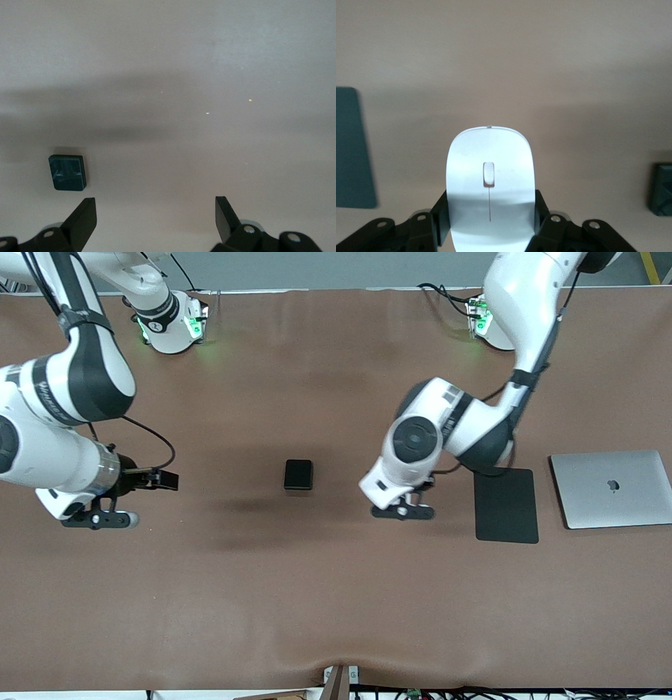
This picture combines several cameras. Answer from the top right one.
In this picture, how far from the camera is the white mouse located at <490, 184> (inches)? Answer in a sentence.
From the lens, the white mouse located at <490, 184> is about 5.0 in away.
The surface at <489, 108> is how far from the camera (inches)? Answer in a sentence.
The z-distance from the camera to the surface at <489, 108> is 11.6 in.
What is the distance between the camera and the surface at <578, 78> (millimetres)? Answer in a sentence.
The surface at <578, 78> is at a depth of 279 mm.
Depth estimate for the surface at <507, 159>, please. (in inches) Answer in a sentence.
The surface at <507, 159> has a depth from the camera of 4.9 in.
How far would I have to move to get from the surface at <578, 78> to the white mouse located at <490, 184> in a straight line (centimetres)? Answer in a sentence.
The distance separating the surface at <578, 78> and the white mouse located at <490, 184> is roughly 21.5 cm.
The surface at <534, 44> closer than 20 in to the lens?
yes
